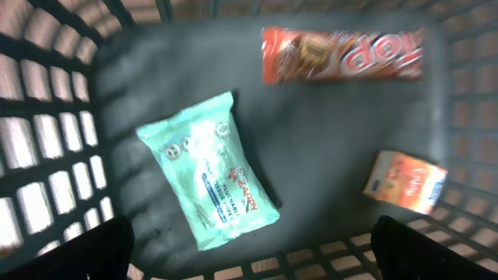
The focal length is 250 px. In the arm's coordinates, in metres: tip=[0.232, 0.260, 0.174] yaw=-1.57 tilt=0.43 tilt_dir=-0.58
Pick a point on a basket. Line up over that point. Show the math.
Basket: pixel (61, 181)
Where the gripper would land: (213, 165)
Error right in the image ≈ -0.101 m
Error up in the image ≈ 0.000 m
Image right, in the arm's axes = (cos(yaw), sin(yaw)) = (cos(-1.57), sin(-1.57)) = (0.001, -1.000)
Image up, in the arm's axes = (-sin(yaw), cos(yaw)) = (1.000, 0.001)
Move = error right × image right + error up × image up = -0.101 × (0.001, -1.000) + 0.000 × (1.000, 0.001) = (0.000, 0.101) m
New position = tip + move = (0.232, 0.260) + (0.000, 0.101) = (0.232, 0.361) m
Length of the move = √(0.000² + 0.101²) = 0.101 m
Lined up before the move (within 0.02 m)? 0.101 ≥ 0.02, so no
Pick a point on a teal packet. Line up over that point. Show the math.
Teal packet: pixel (192, 141)
Where the gripper would land: (213, 165)
Error right in the image ≈ -0.018 m
Error up in the image ≈ 0.021 m
Image right, in the arm's axes = (cos(yaw), sin(yaw)) = (cos(-1.57), sin(-1.57)) = (0.001, -1.000)
Image up, in the arm's axes = (-sin(yaw), cos(yaw)) = (1.000, 0.001)
Move = error right × image right + error up × image up = -0.018 × (0.001, -1.000) + 0.021 × (1.000, 0.001) = (0.021, 0.018) m
New position = tip + move = (0.232, 0.260) + (0.021, 0.018) = (0.253, 0.278) m
Length of the move = √(0.021² + 0.018²) = 0.028 m
Lined up before the move (within 0.02 m)? 0.028 ≥ 0.02, so no
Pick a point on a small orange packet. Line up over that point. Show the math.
Small orange packet: pixel (405, 183)
Where the gripper would land: (213, 165)
Error right in the image ≈ 0.194 m
Error up in the image ≈ -0.025 m
Image right, in the arm's axes = (cos(yaw), sin(yaw)) = (cos(-1.57), sin(-1.57)) = (0.001, -1.000)
Image up, in the arm's axes = (-sin(yaw), cos(yaw)) = (1.000, 0.001)
Move = error right × image right + error up × image up = 0.194 × (0.001, -1.000) + (-0.025) × (1.000, 0.001) = (-0.025, -0.194) m
New position = tip + move = (0.232, 0.260) + (-0.025, -0.194) = (0.207, 0.066) m
Length of the move = √((-0.025)² + (-0.194)²) = 0.196 m
Lined up before the move (within 0.02 m)? 0.196 ≥ 0.02, so no
